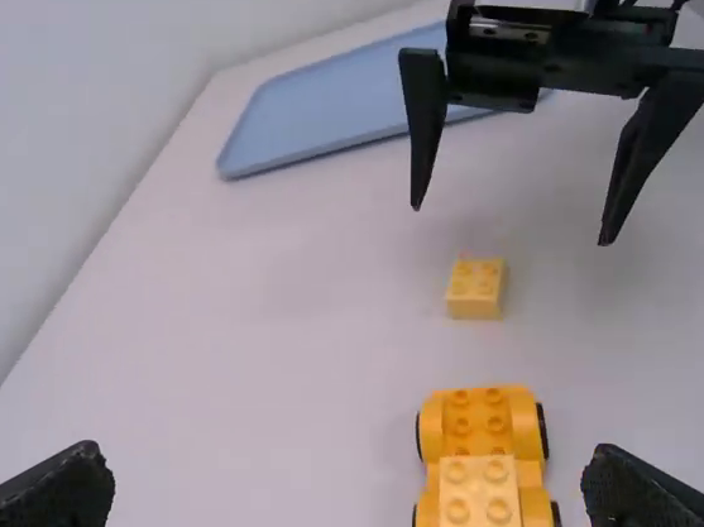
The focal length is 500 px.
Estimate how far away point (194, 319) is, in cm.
41.2
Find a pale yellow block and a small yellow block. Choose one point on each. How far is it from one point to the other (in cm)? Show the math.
Pale yellow block: at (480, 520), depth ~ 19.2 cm
Small yellow block: at (475, 287), depth ~ 30.5 cm
Offset in the image plane ~ 9.6 cm
Depth offset = 30.5 - 19.2 = 11.3 cm
Distance = sqrt(offset in the image plane**2 + depth offset**2) = sqrt(9.6**2 + 11.3**2) = 14.8 cm
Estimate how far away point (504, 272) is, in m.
0.316
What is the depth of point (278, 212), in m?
0.486
